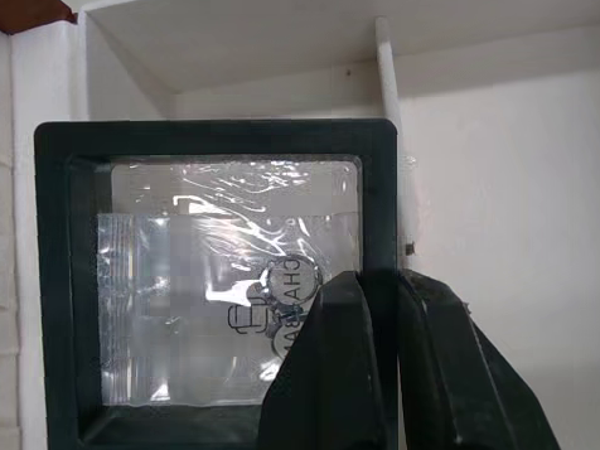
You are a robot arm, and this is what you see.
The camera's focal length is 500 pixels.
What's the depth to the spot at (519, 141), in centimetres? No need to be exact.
16 cm

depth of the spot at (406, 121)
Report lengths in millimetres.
164 mm

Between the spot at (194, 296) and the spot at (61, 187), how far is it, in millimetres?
33 mm

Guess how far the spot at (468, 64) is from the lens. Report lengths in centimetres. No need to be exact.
16 cm

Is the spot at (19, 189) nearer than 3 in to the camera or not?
no

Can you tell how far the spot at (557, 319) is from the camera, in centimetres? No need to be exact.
14 cm

